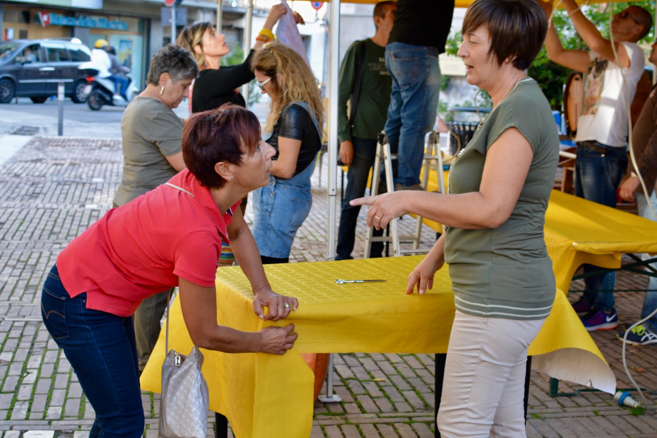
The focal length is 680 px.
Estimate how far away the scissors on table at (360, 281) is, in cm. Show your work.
Edges: (334, 281), (386, 281)
True size ~ 20.0 cm
Size in pixels = 386 - 334 = 52 px
Depth = focal length * true size / size in pixels = 680 * 20.0 / 52 = 261.5 cm
